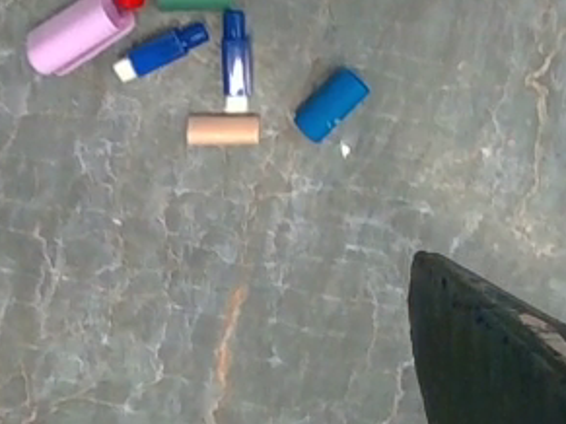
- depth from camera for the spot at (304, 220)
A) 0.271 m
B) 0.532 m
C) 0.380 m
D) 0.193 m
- C
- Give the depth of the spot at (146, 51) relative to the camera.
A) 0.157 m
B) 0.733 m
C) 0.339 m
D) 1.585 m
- C
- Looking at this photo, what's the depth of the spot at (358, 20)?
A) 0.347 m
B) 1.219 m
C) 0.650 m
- A
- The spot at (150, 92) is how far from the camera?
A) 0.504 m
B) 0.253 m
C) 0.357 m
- C
